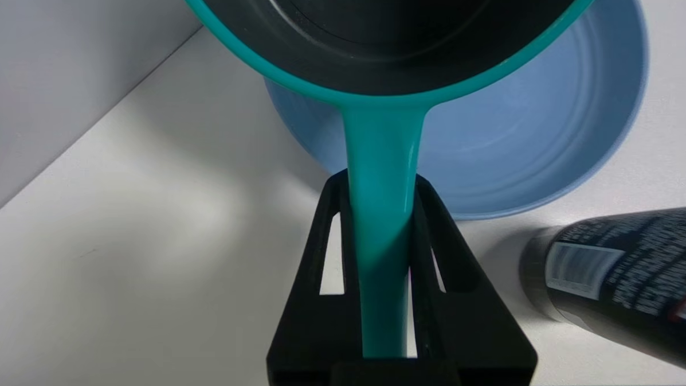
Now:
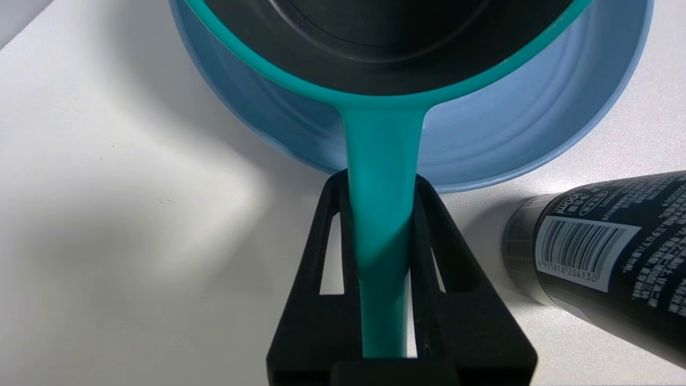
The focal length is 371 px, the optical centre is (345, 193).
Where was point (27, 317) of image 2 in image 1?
[127, 305]
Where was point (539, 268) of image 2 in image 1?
[548, 284]
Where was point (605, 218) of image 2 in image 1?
[600, 244]
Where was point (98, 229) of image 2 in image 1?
[185, 237]
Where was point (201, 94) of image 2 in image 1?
[272, 132]
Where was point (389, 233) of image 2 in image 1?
moved
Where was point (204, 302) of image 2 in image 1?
[267, 302]
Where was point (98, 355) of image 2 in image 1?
[180, 340]
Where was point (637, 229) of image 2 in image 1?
[622, 252]
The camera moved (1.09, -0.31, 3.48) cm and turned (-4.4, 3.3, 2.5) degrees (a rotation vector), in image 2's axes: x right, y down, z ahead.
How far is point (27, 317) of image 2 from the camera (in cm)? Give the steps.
In image 1: (127, 305)
Lens distortion: small
Without the rotation = (127, 305) rotated by (4.4, -3.3, -2.5) degrees = (107, 288)
Parallax in x = 107 - 27 = 80 px
Pixels from centre = 107 - 345 = -238 px
Depth = (focal length × move right - pixels from centre × move ahead) / parallax = (371 × 1.09 - (-238) × 3.48) / 80 = (404.39 - (-828.24)) / 80 = 1232.63 / 80 = 15.4 cm
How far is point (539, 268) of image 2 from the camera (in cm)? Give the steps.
In image 1: (548, 284)
Lens distortion: small
Without the rotation = (548, 284) rotated by (4.4, -3.3, -2.5) degrees = (521, 244)
Parallax in y = 244 - 268 = -24 px
Pixels from centre = 244 - 193 = 51 px
Depth = (focal length × move down - pixels from centre × move ahead) / parallax = (371 × (-0.31) - 51 × 3.48) / (-24) = (-115.01 - 177.48) / (-24) = -292.49 / (-24) = 12.2 cm
